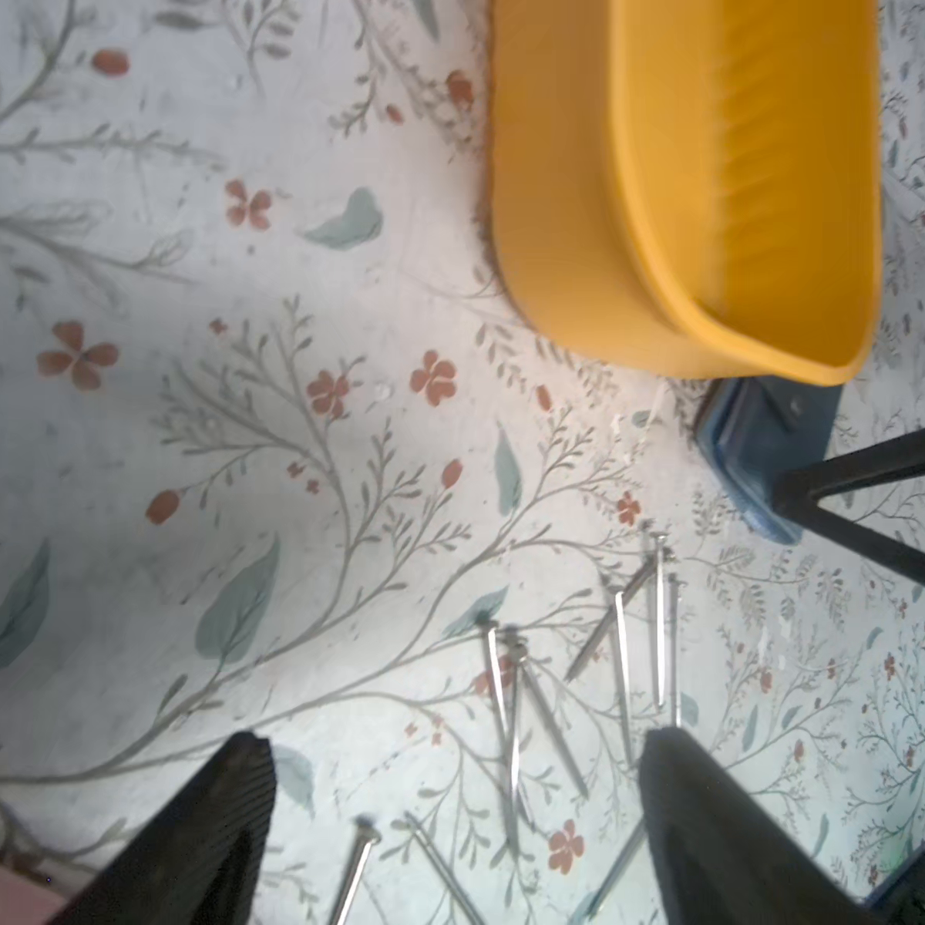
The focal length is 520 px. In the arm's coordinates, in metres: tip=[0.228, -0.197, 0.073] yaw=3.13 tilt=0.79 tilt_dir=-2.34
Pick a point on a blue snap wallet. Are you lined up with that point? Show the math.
Blue snap wallet: pixel (746, 449)
Spot straight below the gripper: (329, 670)
Offset right in the picture ≈ 0.198 m
Offset up in the picture ≈ 0.066 m
Picture right, in the arm's axes = (cos(yaw), sin(yaw)) = (cos(3.13), sin(3.13)) = (-1.000, 0.012)
Picture up, in the arm's axes = (-sin(yaw), cos(yaw)) = (-0.012, -1.000)
Move = offset right · picture right + offset up · picture up = 0.198 · (-1.000, 0.012) + 0.066 · (-0.012, -1.000) = (-0.199, -0.064) m
Target = tip + move = (0.228, -0.197) + (-0.199, -0.064) = (0.029, -0.261) m
Length of the move = √((-0.199)² + (-0.064)²) = 0.209 m
Lined up (within 0.02 m)? 0.209 ≥ 0.02, so no
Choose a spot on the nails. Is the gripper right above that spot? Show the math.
Nails: pixel (623, 651)
Spot straight below the gripper: (329, 670)
Offset right in the picture ≈ 0.120 m
Offset up in the picture ≈ -0.013 m (measured parallel to the ground, though from here the point appears above the landing spot)
Picture right, in the arm's axes = (cos(yaw), sin(yaw)) = (cos(3.13), sin(3.13)) = (-1.000, 0.012)
Picture up, in the arm's axes = (-sin(yaw), cos(yaw)) = (-0.012, -1.000)
Move = offset right · picture right + offset up · picture up = 0.120 · (-1.000, 0.012) + (-0.013) · (-0.012, -1.000) = (-0.120, 0.014) m
Target = tip + move = (0.228, -0.197) + (-0.120, 0.014) = (0.108, -0.183) m
Length of the move = √((-0.120)² + 0.014²) = 0.121 m
Lined up (within 0.02 m)? 0.121 ≥ 0.02, so no
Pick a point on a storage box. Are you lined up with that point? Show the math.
Storage box: pixel (714, 186)
Spot straight below the gripper: (329, 670)
Offset right in the picture ≈ 0.185 m
Offset up in the picture ≈ 0.185 m
Picture right, in the arm's axes = (cos(yaw), sin(yaw)) = (cos(3.13), sin(3.13)) = (-1.000, 0.012)
Picture up, in the arm's axes = (-sin(yaw), cos(yaw)) = (-0.012, -1.000)
Move = offset right · picture right + offset up · picture up = 0.185 · (-1.000, 0.012) + 0.185 · (-0.012, -1.000) = (-0.187, -0.183) m
Target = tip + move = (0.228, -0.197) + (-0.187, -0.183) = (0.041, -0.380) m
Length of the move = √((-0.187)² + (-0.183)²) = 0.262 m
Lined up (within 0.02 m)? 0.262 ≥ 0.02, so no
